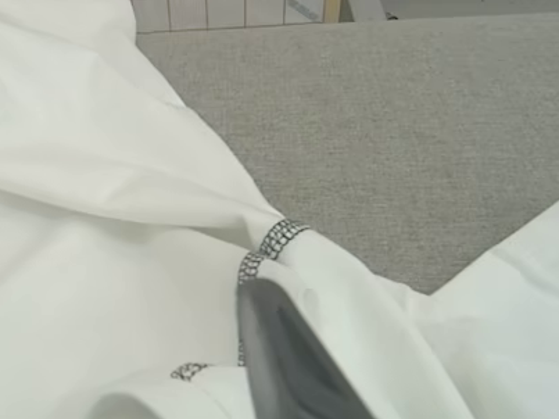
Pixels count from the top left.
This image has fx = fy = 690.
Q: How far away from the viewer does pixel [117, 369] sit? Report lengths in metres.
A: about 0.230 metres
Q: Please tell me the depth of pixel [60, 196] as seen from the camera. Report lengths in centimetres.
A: about 26.1 centimetres
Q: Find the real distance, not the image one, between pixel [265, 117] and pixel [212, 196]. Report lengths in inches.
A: about 3.6 inches
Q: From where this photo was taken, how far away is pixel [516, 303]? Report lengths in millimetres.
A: about 247 millimetres
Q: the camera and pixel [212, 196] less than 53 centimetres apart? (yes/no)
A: yes
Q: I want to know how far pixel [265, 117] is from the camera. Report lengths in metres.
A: about 0.336 metres
